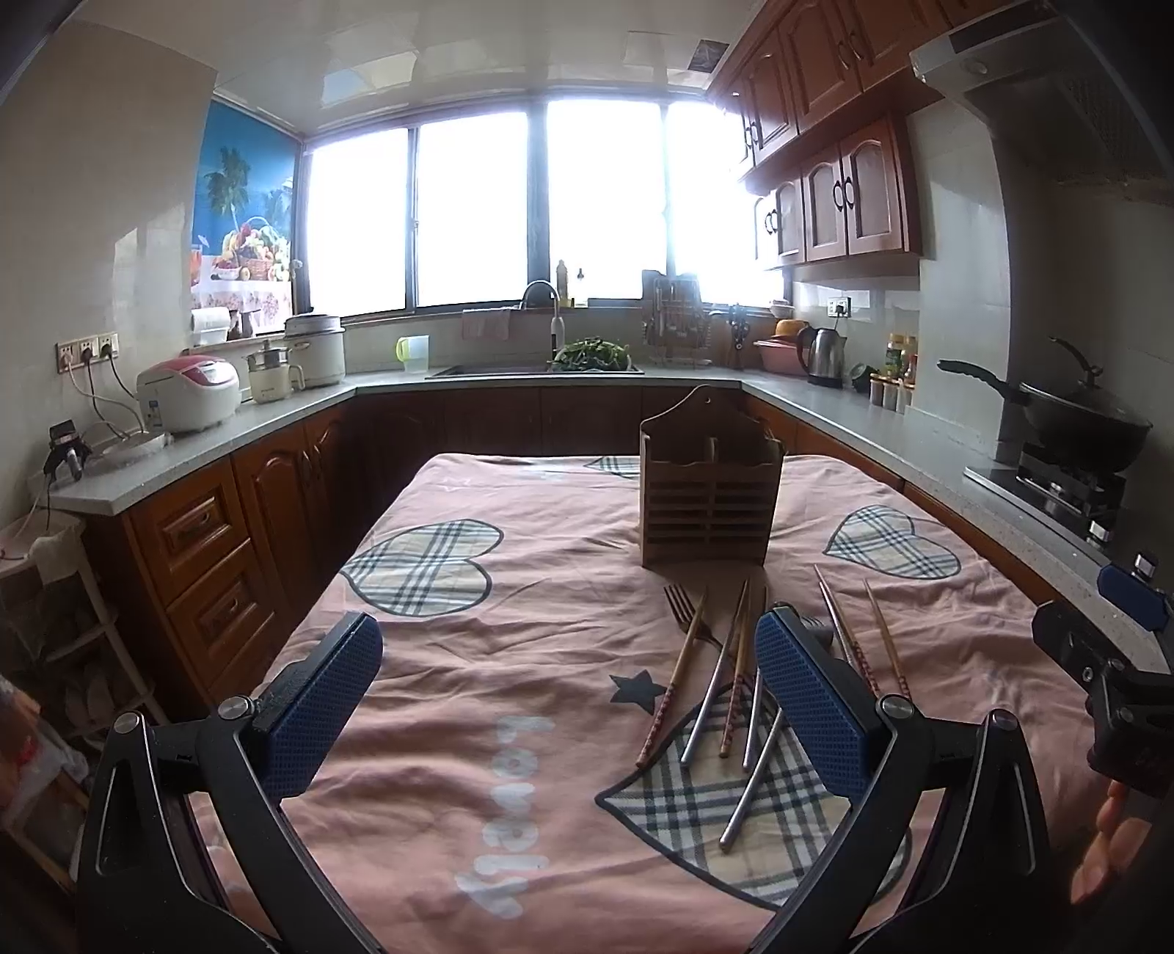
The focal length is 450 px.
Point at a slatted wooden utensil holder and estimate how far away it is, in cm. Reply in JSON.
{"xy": [709, 489], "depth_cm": 44.4}
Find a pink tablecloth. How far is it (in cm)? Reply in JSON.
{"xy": [514, 609], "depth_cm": 39.8}
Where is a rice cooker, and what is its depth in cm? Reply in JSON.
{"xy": [189, 392], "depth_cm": 89.2}
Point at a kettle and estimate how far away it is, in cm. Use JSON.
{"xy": [821, 355], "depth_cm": 147.9}
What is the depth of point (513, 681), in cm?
31.1
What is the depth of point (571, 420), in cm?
158.8
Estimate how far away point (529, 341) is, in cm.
199.6
